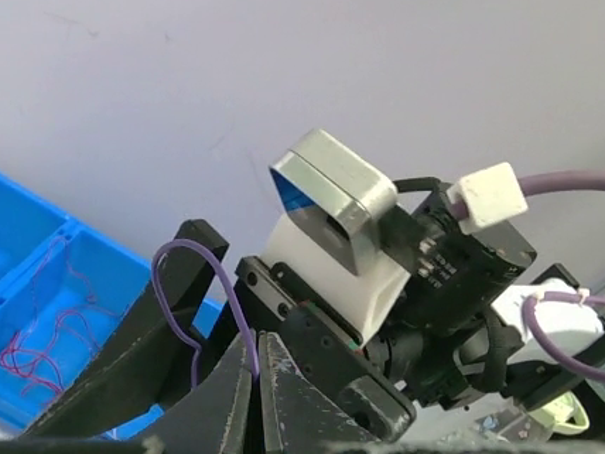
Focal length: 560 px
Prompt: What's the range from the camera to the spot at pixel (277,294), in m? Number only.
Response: 0.226

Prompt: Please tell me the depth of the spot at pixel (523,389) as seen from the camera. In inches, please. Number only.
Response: 19.9

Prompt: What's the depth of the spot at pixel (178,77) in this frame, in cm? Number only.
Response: 70.9

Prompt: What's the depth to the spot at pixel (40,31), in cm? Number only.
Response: 70.6

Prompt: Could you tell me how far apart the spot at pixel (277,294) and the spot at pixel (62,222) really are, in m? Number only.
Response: 0.549

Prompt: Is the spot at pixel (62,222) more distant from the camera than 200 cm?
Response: No.

